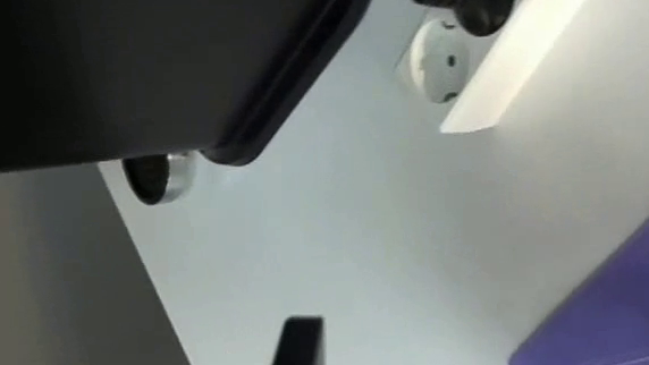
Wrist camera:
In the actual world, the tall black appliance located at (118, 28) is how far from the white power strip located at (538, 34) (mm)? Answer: About 224 mm, straight-line.
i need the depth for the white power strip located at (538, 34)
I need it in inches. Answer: Looks like 15.3 in.
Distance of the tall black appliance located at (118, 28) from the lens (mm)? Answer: I'd estimate 469 mm.
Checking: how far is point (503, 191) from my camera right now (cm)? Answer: Estimated at 43.8 cm.
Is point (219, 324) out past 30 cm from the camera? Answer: Yes
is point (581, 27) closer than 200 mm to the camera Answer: No
